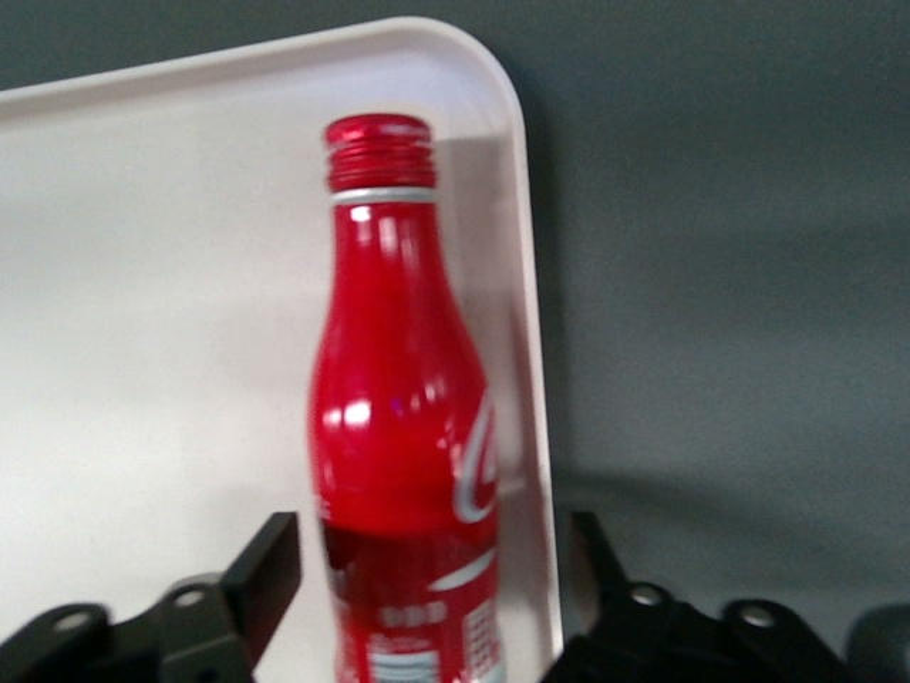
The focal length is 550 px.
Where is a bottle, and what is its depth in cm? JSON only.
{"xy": [404, 456], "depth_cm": 13.0}
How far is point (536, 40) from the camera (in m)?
0.15
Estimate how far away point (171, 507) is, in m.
0.20
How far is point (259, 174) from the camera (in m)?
0.18
